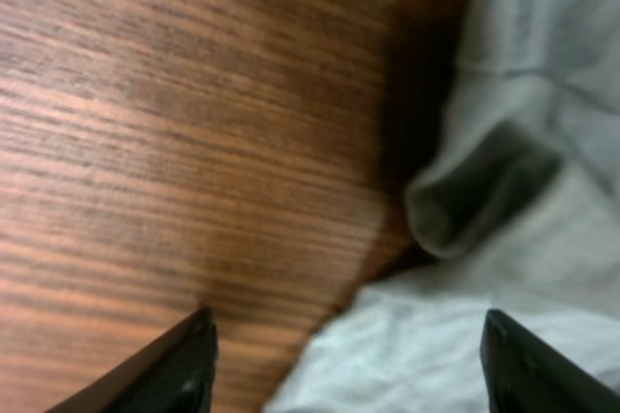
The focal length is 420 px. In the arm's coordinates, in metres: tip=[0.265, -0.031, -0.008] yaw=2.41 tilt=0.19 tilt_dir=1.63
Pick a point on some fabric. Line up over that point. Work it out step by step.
Fabric: pixel (584, 202)
Spot straight below the gripper: (345, 306)
Gap right in the image ≈ 0.051 m
Gap up in the image ≈ 0.030 m
Image right, in the arm's axes = (cos(yaw), sin(yaw)) = (cos(2.41), sin(2.41)) = (-0.744, 0.668)
Image up, in the arm's axes = (-sin(yaw), cos(yaw)) = (-0.668, -0.744)
Move = gap right * image right + gap up * image up = 0.051 * (-0.744, 0.668) + 0.030 * (-0.668, -0.744) = (-0.058, 0.012) m
Target = tip + move = (0.265, -0.031) + (-0.058, 0.012) = (0.207, -0.019) m
Length of the move = sqrt((-0.058)^2 + 0.012^2) = 0.059 m
Lined up before the move (within 0.02 m)? 0.059 >= 0.02, so no
